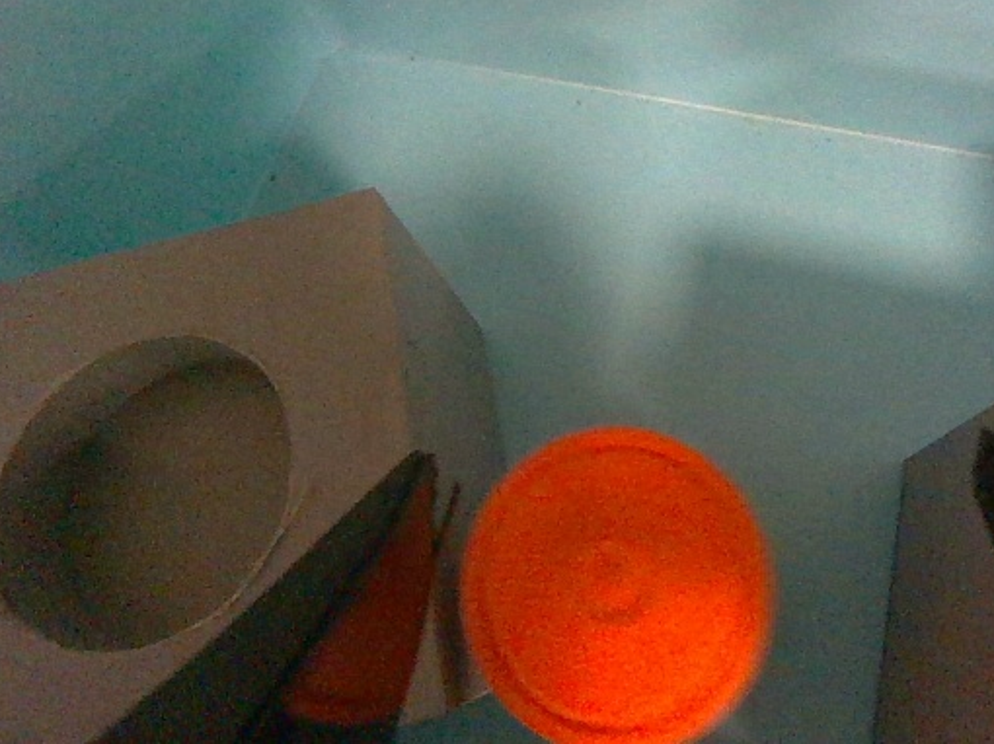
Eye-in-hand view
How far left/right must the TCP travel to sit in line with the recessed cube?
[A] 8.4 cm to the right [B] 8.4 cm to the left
[B]
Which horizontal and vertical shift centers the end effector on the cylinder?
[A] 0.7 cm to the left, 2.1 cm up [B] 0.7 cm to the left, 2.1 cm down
[B]
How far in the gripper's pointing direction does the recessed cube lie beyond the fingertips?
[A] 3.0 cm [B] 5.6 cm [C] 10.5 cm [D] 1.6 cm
[A]
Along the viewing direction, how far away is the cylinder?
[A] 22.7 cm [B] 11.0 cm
[B]
